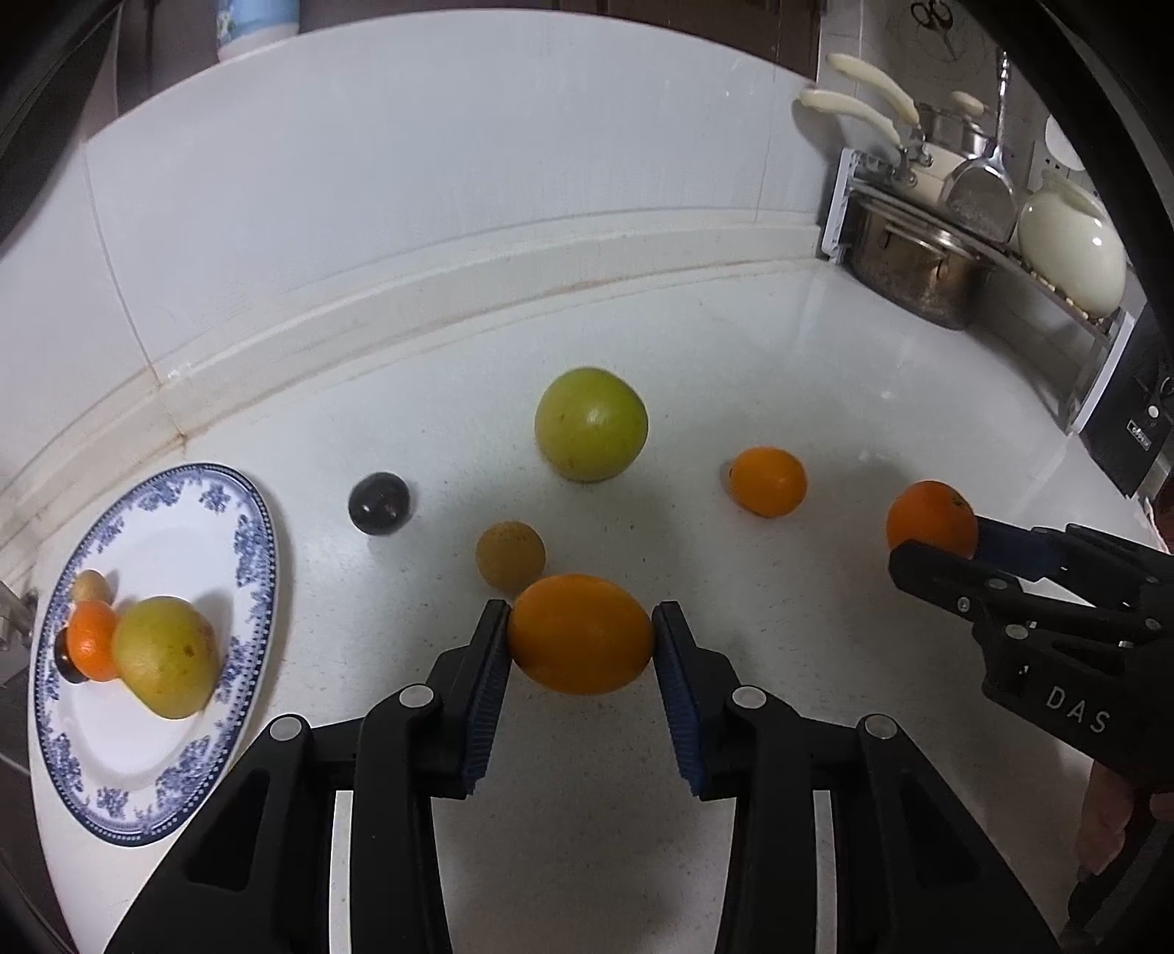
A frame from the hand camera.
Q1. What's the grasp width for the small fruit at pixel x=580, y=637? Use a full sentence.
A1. The small fruit at pixel x=580, y=637 has a width of 3.6 centimetres.

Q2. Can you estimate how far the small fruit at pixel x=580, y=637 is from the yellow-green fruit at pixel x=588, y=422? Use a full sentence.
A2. The yellow-green fruit at pixel x=588, y=422 and the small fruit at pixel x=580, y=637 sit about 10.2 centimetres from each other.

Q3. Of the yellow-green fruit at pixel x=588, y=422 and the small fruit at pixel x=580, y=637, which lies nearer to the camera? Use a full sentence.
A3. Out of the yellow-green fruit at pixel x=588, y=422 and the small fruit at pixel x=580, y=637, closest to the camera is the small fruit.

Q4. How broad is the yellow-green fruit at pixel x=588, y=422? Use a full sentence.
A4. The yellow-green fruit at pixel x=588, y=422 is approximately 4.8 centimetres in width.

